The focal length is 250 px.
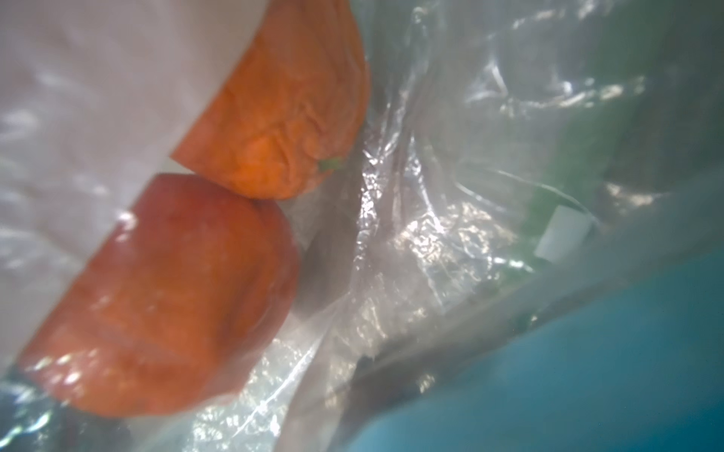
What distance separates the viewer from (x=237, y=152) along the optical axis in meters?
0.06

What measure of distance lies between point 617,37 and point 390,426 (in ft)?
0.37

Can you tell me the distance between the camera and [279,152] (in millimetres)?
65

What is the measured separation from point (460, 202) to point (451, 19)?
59mm

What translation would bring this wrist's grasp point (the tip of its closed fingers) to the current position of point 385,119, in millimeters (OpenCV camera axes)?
(6, -87, 1)

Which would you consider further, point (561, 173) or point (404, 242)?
point (404, 242)

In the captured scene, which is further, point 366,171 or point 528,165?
point 366,171

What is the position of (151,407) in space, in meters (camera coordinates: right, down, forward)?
(-0.059, 0.047, 0.069)

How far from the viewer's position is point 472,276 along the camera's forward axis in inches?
3.25

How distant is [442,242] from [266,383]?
108mm

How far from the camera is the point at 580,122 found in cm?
7.1

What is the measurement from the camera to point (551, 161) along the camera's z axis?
73 millimetres

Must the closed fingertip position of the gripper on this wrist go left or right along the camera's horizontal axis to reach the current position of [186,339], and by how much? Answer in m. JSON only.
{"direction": "left", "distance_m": 0.049}

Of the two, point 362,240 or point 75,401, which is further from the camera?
point 362,240

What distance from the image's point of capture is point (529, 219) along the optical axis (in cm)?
7.5

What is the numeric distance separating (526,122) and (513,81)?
0.01 meters

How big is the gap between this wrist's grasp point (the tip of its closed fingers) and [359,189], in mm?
64

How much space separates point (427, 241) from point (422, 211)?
0.033ft

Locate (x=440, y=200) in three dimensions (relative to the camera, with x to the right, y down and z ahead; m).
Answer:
(0.025, -0.007, 0.087)

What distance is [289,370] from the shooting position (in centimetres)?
11.8

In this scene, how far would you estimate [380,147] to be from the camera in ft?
0.32

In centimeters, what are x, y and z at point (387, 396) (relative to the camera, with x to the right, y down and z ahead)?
(0.5, 4.5, 7.2)

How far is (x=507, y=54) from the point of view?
8.0 cm

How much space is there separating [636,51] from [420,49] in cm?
5.9
